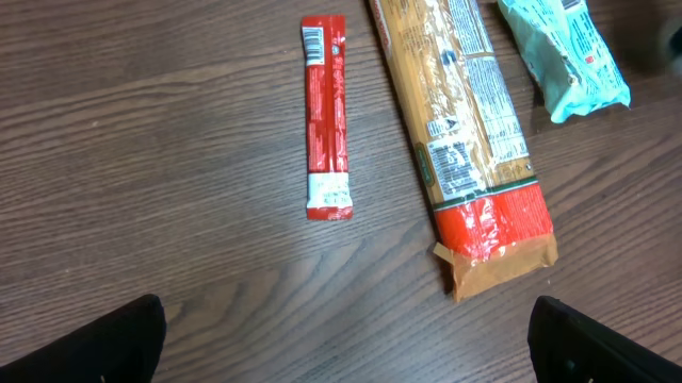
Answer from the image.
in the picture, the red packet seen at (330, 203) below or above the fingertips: Above
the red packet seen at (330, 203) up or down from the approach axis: Down
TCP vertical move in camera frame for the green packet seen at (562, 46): Up
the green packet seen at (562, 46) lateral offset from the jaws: Right: 172 millimetres
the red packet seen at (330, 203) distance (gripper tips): 157 millimetres
